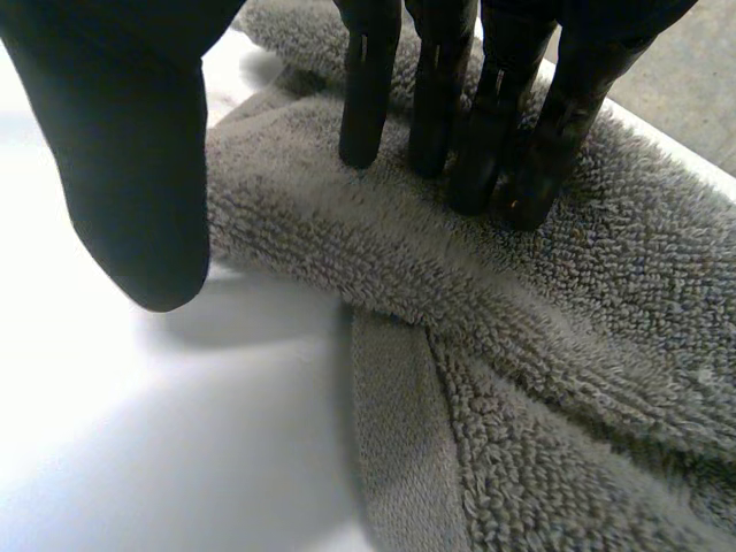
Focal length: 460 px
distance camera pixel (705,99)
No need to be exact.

Close to 60 cm.

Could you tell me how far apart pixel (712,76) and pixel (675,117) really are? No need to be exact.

Roughly 6 cm.

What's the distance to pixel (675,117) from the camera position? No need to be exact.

Its depth is about 63 cm.

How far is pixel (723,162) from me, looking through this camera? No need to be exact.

It's 60 cm away.

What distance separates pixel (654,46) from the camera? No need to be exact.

64 cm, roughly.

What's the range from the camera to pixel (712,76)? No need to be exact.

Depth: 60 cm.

